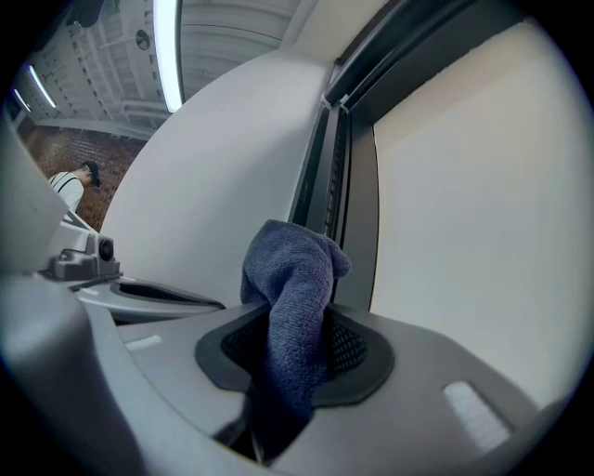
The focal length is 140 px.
What's the depth of the blue cloth located at [290, 288] in this frame?
A. 8.8 cm
B. 15.9 cm
A
I'd like to know the distance between the blue cloth located at [290, 288] and the surface at [254, 271].
A. 8.0 cm
B. 3.8 cm
C. 16.7 cm
B
Is the surface at [339, 322] more than 10 cm from where the picture was taken?
A. No
B. Yes
A
Report the depth value at the surface at [293, 150].
A. 7.0 cm
B. 24.8 cm
C. 13.2 cm
D. 46.8 cm
B
Does the camera see the surface at [199, 226] from a shorter distance than the surface at [232, 113]?
A. No
B. Yes
B
Estimate depth: the surface at [225, 148].
A. 20.1 cm
B. 43.1 cm
A
